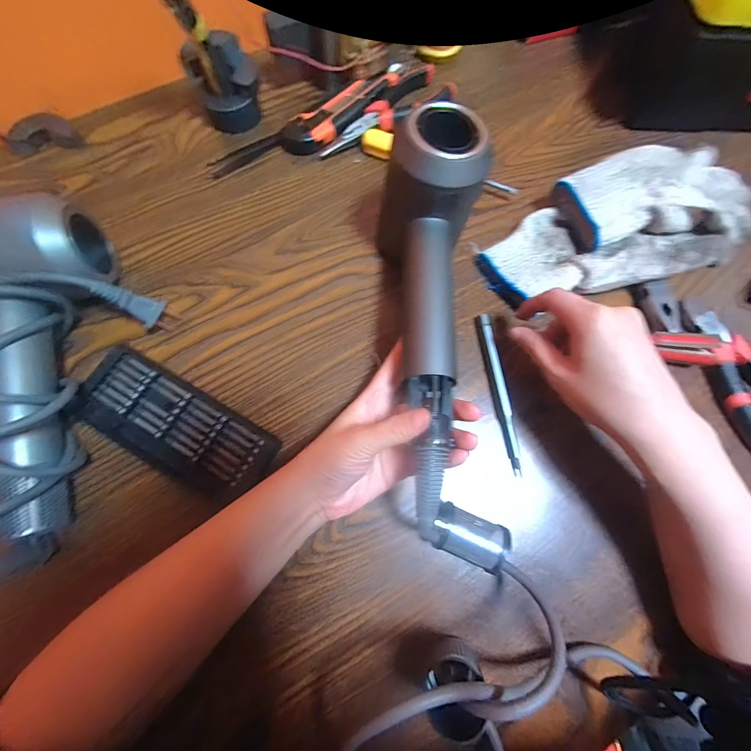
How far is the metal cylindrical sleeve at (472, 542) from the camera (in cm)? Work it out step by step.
Edge pixels: (435, 520), (509, 554)
Actual span across the line of sight ≈ 5.8 cm
Span in pixels = √((509 − 435)² + (554 − 520)²) = 81 px
Focal length ≈ 330 px
Distance from the camera = focal length × actual span ÷ span in pixels = 330 × 5.8 ÷ 81 = 23.6 cm
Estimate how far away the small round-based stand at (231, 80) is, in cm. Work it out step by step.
Edge pixels: (209, 32), (255, 127)
Actual span across the line of sight ≈ 10.0 cm
Span in pixels = √((255 − 209)² + (127 − 32)²) = 106 px
Distance from the camera = focal length × actual span ÷ span in pixels = 330 × 10.0 ÷ 106 = 31.1 cm
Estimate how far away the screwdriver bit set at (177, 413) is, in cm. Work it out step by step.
Edge pixels: (88, 375), (260, 480)
Actual span across the line of sight ≈ 15.8 cm
Span in pixels = √((260 − 88)² + (480 − 375)²) = 202 px
Distance from the camera = focal length × actual span ÷ span in pixels = 330 × 15.8 ÷ 202 = 25.8 cm
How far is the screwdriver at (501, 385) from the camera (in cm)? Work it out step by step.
Edge pixels: (481, 315), (518, 476)
Actual span across the line of sight ≈ 13.9 cm
Span in pixels = √((518 − 481)² + (476 − 315)²) = 165 px
Distance from the camera = focal length × actual span ÷ span in pixels = 330 × 13.9 ÷ 165 = 27.8 cm
